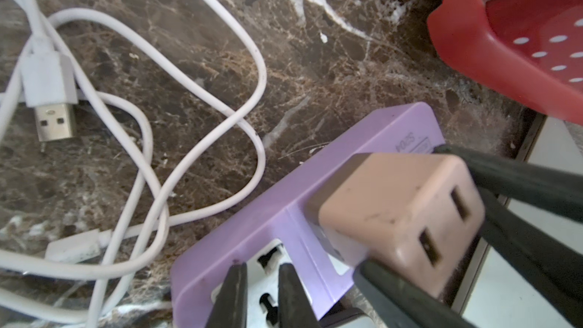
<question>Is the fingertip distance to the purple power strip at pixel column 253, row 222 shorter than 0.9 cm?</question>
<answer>no</answer>
